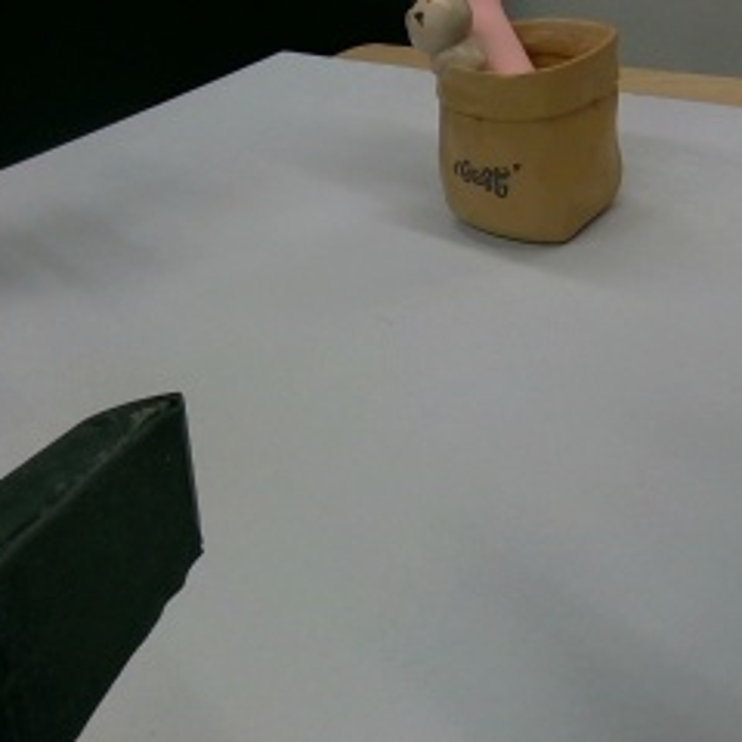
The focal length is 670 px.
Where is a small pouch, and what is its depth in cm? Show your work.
Position in the image: (530, 125)
Edges: (441, 134), (617, 129)
Apparent span = sqrt((617 - 441)**2 + (134 - 129)**2) = 176 px
Actual span ~ 7.6 cm
Depth = focal length * actual span / apparent span = 670 * 7.6 / 176 = 28.9 cm
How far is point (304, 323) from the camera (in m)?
0.290
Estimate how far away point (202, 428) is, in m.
0.248
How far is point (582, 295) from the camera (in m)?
0.268
